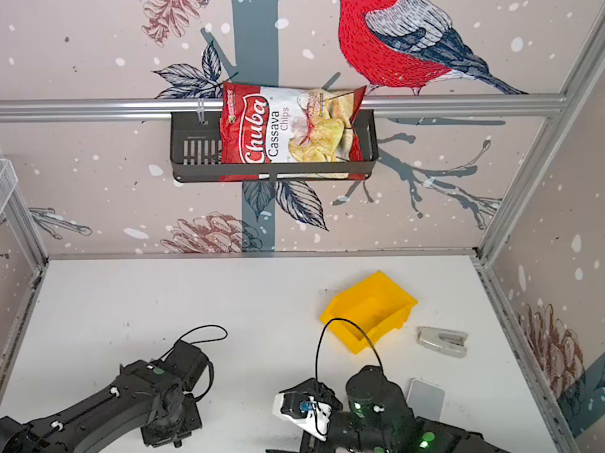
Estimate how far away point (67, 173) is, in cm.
108.5
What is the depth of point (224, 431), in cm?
93.6
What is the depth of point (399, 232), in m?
1.230
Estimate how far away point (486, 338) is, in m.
1.074
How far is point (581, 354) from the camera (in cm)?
93.4
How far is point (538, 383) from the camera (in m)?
1.046
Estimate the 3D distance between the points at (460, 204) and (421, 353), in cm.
40.3
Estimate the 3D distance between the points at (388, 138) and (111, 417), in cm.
84.0
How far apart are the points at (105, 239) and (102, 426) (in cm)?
79.6
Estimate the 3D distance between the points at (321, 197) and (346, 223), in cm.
10.8
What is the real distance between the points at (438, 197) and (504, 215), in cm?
17.2
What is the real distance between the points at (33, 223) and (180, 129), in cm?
51.4
